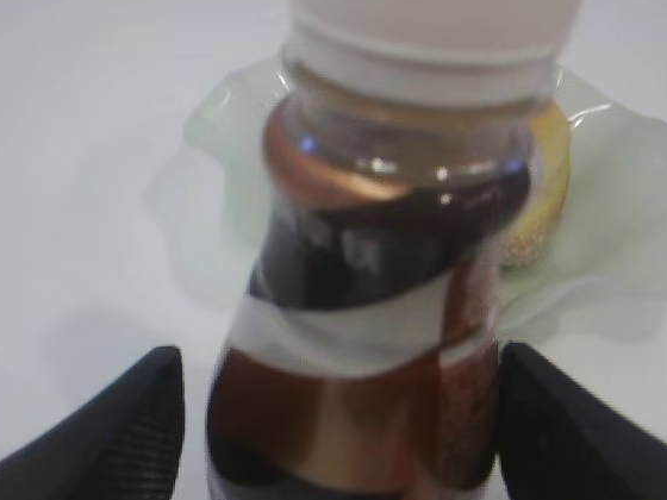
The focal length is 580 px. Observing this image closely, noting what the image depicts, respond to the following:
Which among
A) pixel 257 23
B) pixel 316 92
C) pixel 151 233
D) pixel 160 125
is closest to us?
pixel 151 233

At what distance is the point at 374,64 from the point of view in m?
0.33

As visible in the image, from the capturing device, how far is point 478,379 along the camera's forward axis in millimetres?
94

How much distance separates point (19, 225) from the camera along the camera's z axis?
265mm

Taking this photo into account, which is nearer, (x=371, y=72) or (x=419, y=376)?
(x=419, y=376)

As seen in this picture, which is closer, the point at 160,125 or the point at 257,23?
the point at 160,125

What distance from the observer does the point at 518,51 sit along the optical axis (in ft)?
1.51

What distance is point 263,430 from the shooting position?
0.303 feet

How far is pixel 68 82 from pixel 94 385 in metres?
0.25

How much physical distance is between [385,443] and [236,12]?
0.49m

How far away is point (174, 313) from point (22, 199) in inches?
4.29

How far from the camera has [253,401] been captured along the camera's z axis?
9.3 cm

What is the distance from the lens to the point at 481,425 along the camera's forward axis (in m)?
0.10

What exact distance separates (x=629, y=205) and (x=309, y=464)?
0.22 m

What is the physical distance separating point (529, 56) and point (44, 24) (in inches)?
14.85

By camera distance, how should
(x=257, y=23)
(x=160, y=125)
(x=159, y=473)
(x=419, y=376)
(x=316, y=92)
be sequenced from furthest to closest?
(x=257, y=23)
(x=160, y=125)
(x=316, y=92)
(x=159, y=473)
(x=419, y=376)

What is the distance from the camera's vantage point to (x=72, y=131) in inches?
13.01

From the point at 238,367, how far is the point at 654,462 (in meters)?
0.06

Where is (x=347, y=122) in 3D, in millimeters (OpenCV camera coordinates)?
(7, -66, 301)

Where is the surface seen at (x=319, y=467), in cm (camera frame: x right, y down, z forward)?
(-0.2, 3.3, 9.0)

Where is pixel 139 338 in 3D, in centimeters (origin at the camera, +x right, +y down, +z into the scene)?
(-7.3, 3.3, 22.2)

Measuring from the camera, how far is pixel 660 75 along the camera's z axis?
48.3 cm

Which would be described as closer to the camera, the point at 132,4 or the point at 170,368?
the point at 170,368
